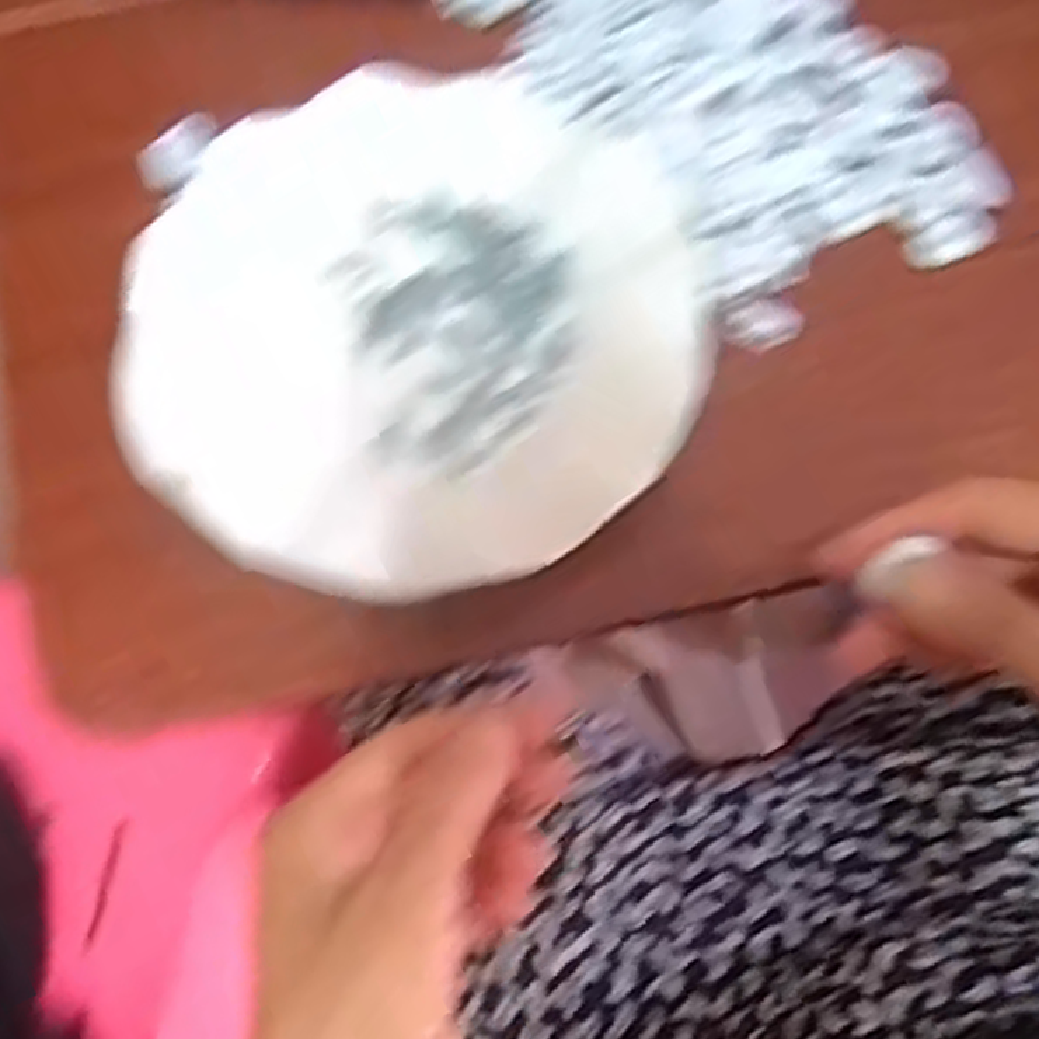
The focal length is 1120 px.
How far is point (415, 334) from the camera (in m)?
0.369
